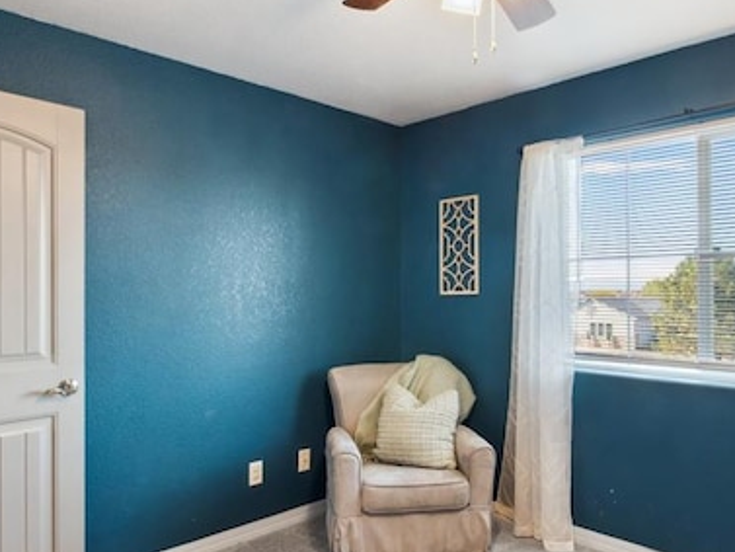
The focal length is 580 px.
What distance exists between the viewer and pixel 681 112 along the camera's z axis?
8.04 ft

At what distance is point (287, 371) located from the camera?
10.7 ft

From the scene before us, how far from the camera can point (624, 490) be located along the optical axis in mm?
2609

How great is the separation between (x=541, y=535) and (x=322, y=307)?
66.7 inches

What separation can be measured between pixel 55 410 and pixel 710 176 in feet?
9.37

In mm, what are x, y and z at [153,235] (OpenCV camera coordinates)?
(-960, -183, 2808)

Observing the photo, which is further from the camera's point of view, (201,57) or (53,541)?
(201,57)

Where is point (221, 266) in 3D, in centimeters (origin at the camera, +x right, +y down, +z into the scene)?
(-71, -4, 302)

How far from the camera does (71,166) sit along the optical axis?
2417mm

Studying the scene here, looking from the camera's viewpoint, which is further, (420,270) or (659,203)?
(420,270)

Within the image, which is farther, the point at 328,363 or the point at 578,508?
the point at 328,363

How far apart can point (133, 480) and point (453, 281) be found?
194cm

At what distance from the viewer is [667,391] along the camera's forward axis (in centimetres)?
247

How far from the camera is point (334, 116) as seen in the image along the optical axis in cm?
350

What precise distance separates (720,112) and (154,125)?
8.28ft

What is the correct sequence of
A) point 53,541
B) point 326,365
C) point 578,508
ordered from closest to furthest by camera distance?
1. point 53,541
2. point 578,508
3. point 326,365

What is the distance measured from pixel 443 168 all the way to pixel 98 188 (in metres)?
1.87

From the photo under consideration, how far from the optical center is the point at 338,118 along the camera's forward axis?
3520 millimetres

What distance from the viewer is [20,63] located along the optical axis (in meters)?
2.49

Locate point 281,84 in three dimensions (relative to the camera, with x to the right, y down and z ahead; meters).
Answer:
(-0.43, -1.00, 3.16)

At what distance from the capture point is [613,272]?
9.02ft

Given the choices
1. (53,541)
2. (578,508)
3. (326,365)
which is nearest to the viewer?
(53,541)

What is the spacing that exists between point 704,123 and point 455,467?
6.35 ft
